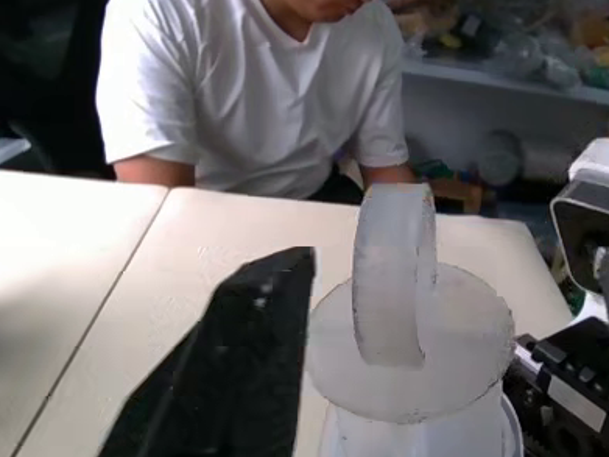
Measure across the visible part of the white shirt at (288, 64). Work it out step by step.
Physical span ≈ 44.6 cm
Opposite edges: (102, 47), (400, 75)
Span in pixels = √((400 - 102)² + (75 - 47)²) = 299 px
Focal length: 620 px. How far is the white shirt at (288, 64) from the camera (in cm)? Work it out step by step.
Depth = focal length · physical span / span in pixels = 620 · 44.6 / 299 = 92.5 cm
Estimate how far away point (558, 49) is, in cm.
154.9
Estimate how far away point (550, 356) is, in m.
0.17
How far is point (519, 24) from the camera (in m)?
1.59
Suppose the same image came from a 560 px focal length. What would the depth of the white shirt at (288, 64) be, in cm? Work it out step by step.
Depth = focal length · physical span / span in pixels = 560 · 44.6 / 299 = 83.5 cm
